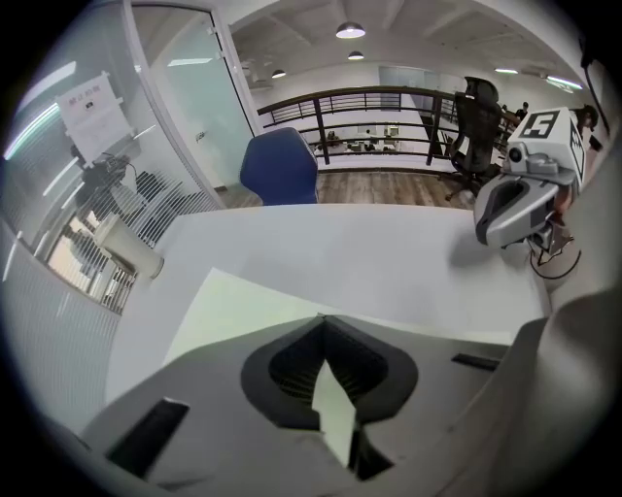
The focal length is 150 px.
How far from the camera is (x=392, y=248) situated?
7.47 inches

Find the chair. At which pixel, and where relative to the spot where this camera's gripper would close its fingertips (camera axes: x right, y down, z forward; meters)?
(281, 166), offset (-0.195, -0.459, 0.572)

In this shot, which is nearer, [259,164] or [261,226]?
[261,226]

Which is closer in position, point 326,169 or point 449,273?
point 449,273

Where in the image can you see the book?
(224,312)

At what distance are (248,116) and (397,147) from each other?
6.921ft

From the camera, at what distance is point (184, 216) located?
15.75 inches

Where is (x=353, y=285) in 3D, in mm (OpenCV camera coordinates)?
(43, 49, 172)

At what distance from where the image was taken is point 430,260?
0.168m

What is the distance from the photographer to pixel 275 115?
6.643ft

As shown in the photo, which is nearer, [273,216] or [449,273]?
[449,273]

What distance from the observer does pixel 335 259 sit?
198 millimetres

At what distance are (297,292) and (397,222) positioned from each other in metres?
0.182

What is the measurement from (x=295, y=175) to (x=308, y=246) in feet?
2.001

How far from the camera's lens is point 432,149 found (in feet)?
5.015

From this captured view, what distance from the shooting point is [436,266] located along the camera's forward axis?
161mm

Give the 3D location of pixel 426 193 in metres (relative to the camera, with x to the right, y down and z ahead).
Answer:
(1.293, -0.628, 1.474)

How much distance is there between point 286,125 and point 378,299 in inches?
114.80

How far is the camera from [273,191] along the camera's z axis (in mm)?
789
